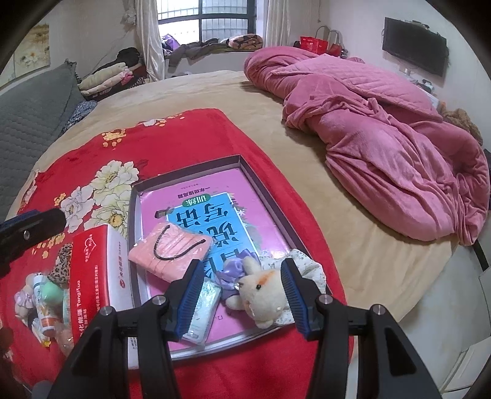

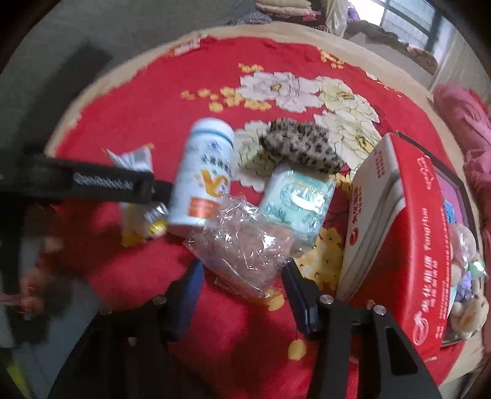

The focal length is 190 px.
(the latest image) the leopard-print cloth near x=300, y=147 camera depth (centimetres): 14.8
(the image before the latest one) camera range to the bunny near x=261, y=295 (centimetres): 16.5
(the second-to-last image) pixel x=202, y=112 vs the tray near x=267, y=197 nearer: tray near x=267, y=197
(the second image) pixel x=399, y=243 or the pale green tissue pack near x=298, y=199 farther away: pale green tissue pack near x=298, y=199
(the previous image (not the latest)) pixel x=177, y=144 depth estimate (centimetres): 46.0
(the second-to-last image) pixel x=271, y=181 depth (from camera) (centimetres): 35.4
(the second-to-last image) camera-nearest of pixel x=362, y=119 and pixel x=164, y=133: pixel x=362, y=119
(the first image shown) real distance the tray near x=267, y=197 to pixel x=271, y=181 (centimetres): 6.5
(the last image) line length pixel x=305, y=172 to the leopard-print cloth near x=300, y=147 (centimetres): 2.4
